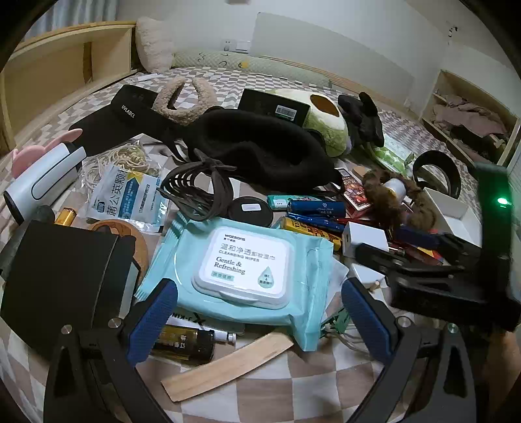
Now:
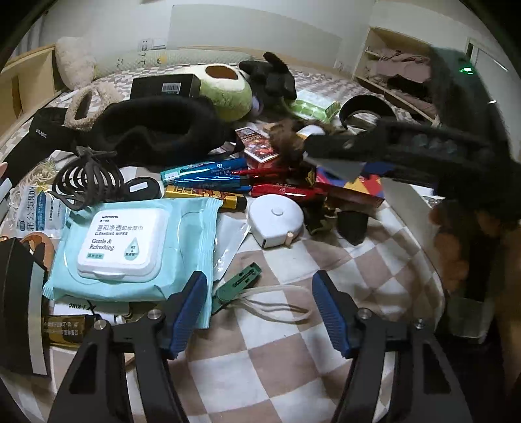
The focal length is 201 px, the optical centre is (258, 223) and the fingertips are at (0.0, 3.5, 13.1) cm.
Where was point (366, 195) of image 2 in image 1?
[430, 256]
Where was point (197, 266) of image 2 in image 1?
[312, 299]
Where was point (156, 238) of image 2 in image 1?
[288, 271]
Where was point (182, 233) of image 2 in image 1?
[308, 269]
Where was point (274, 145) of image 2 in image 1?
[368, 195]
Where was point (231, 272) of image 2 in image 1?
[332, 307]
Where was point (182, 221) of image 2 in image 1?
[307, 258]
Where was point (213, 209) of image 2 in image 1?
[328, 251]
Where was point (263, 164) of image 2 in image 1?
[358, 212]
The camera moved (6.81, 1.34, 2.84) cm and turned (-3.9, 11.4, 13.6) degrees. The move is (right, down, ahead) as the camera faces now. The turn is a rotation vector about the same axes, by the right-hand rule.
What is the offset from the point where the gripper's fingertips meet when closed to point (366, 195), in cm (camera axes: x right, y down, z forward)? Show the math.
In image 1: (430, 256)
Lens distortion: too large to triangulate
Depth ~ 20.4 cm
Right of the camera ~ 12.4 cm
Down from the camera ~ -3.2 cm
Offset = (right, down, depth) - fingertips = (12.4, -3.2, 20.4) - (0.0, 3.5, 13.1) = (12.4, -6.7, 7.3) cm
Between the fingers? no
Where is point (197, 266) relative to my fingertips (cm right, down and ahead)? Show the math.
In image 1: (312, 299)
Lens distortion: too large to triangulate
Depth ~ 12.6 cm
Right of the camera ~ -4.1 cm
Down from the camera ~ 2.9 cm
Offset = (right, down, depth) - fingertips = (-4.1, 2.9, 12.6) - (0.0, 3.5, 13.1) = (-4.1, -0.6, -0.5) cm
Between the fingers? maybe
